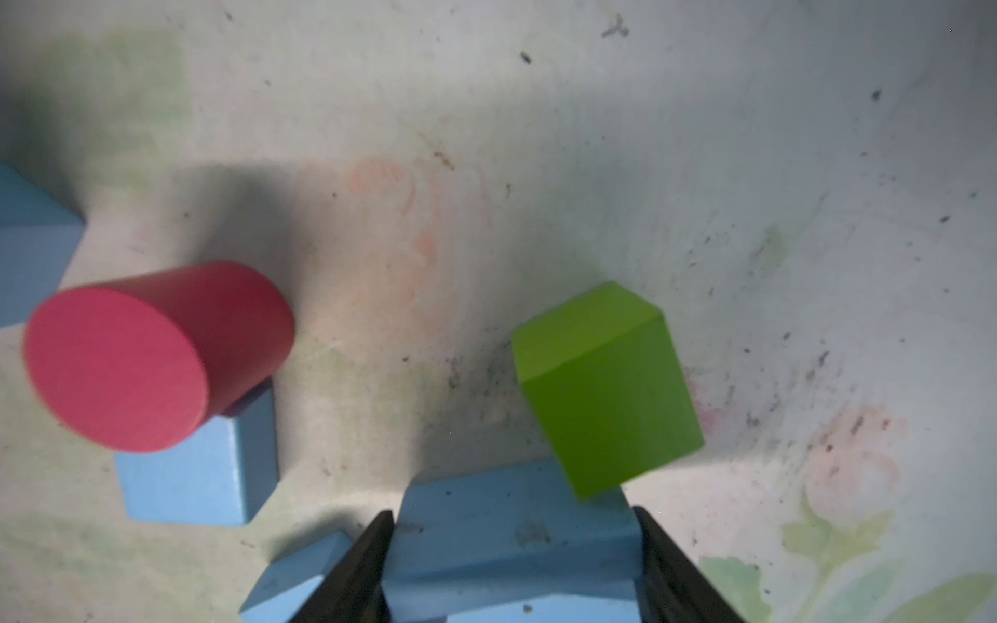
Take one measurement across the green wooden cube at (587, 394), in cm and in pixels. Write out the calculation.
Physical size: about 2.9 cm
Endpoints: (536, 418), (676, 355)
Size in the image = sqrt((676 - 536)^2 + (418 - 355)^2) = 154 px
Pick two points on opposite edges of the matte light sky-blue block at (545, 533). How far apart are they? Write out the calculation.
Physical size: about 5.7 cm
Endpoints: (389, 549), (638, 525)
Size in the image = sqrt((638 - 389)^2 + (549 - 525)^2) = 250 px
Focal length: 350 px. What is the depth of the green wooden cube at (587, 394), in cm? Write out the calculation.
Distance from the camera = focal length * physical size / size in the image = 350 * 2.9 / 154 = 6.6 cm
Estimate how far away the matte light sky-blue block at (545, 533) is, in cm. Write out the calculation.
Distance from the camera = focal length * physical size / size in the image = 350 * 5.7 / 250 = 8.0 cm
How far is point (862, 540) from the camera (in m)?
0.12
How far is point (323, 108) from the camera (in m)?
0.08
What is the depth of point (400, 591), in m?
0.07
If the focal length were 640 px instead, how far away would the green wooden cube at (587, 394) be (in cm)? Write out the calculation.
Distance from the camera = focal length * physical size / size in the image = 640 * 2.9 / 154 = 12.1 cm
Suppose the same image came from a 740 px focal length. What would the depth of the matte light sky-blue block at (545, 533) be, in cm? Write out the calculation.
Distance from the camera = focal length * physical size / size in the image = 740 * 5.7 / 250 = 16.9 cm
